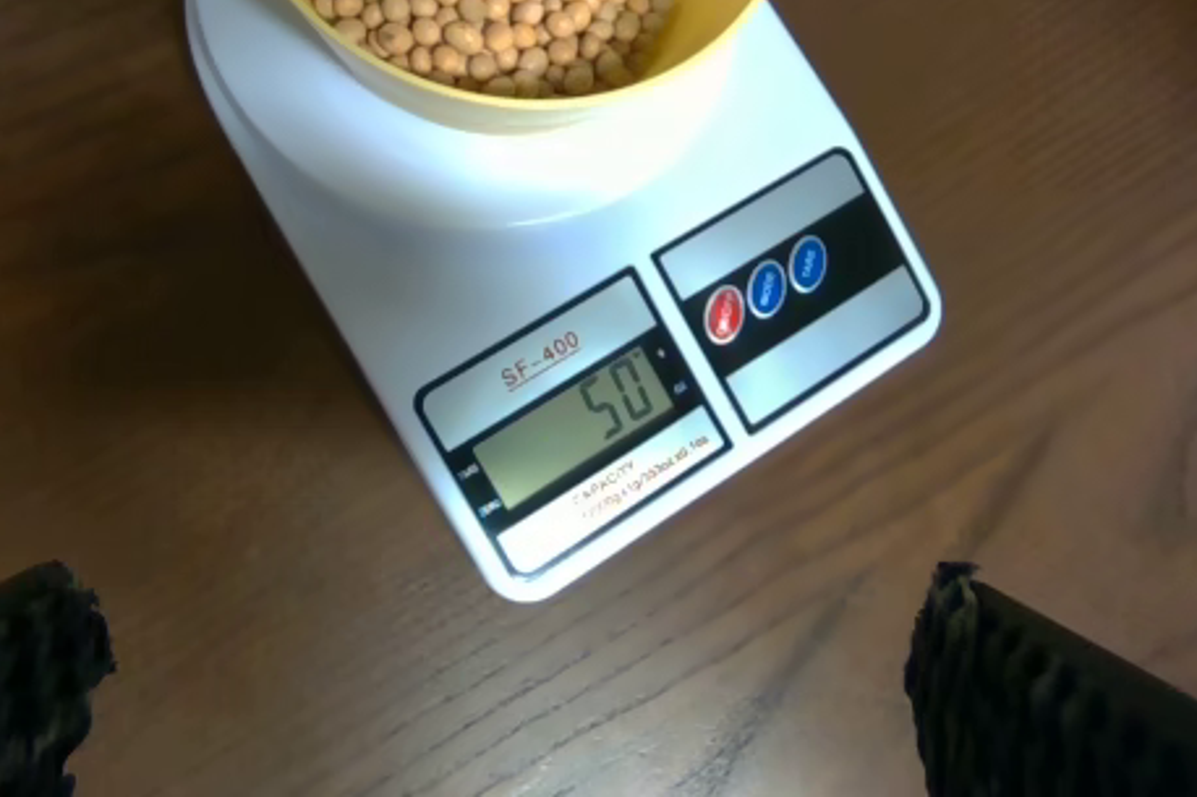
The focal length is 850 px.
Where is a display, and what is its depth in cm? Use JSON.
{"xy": [526, 455], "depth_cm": 21.5}
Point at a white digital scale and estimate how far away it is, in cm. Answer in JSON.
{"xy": [602, 343], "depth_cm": 22.1}
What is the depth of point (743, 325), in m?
0.229
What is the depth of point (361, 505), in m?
0.226
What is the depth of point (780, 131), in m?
0.236
